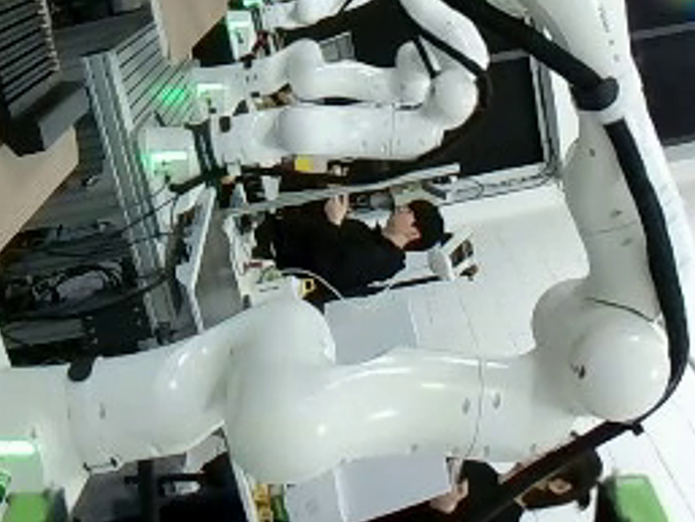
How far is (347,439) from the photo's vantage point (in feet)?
3.038

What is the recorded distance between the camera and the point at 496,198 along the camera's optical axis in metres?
5.613

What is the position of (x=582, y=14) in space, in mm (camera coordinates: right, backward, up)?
(217, -859, 224)

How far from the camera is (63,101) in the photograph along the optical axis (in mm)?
958

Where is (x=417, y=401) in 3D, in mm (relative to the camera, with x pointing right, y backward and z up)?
(69, -946, -138)

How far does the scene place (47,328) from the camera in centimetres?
219.2

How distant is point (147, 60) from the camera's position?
2110 millimetres

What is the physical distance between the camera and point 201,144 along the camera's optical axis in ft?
6.686

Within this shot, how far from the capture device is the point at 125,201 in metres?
1.895

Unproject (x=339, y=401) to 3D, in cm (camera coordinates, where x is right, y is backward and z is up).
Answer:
(-0.7, -92.3, -13.4)

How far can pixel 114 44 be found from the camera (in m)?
1.936

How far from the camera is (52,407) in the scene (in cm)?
94.2
